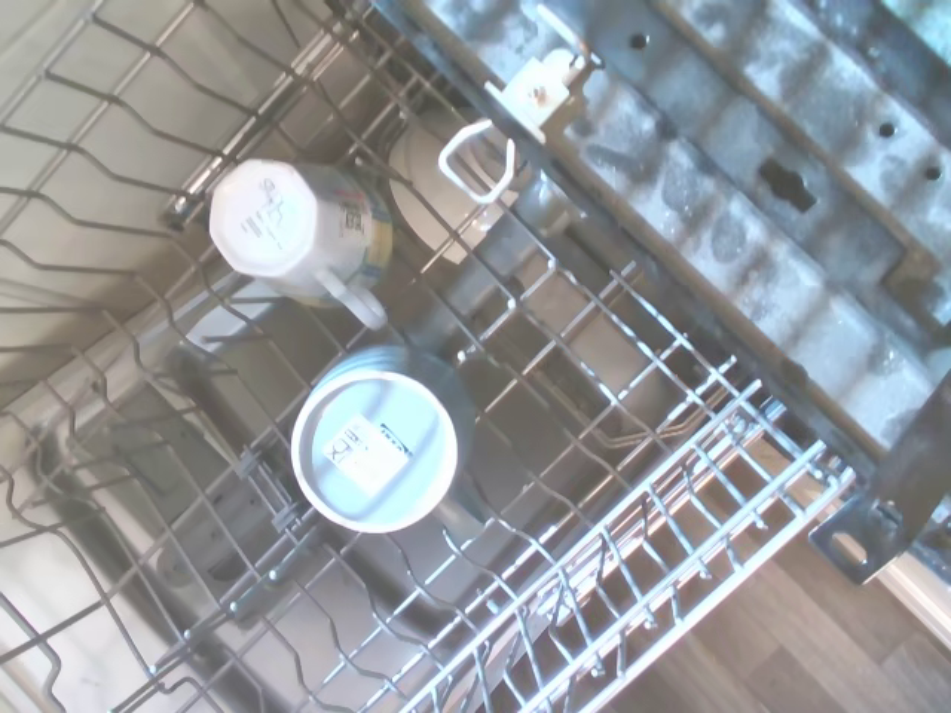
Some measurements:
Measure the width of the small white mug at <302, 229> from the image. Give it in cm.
Around 10.0 cm

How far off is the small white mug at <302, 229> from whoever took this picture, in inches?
Around 17.2 in

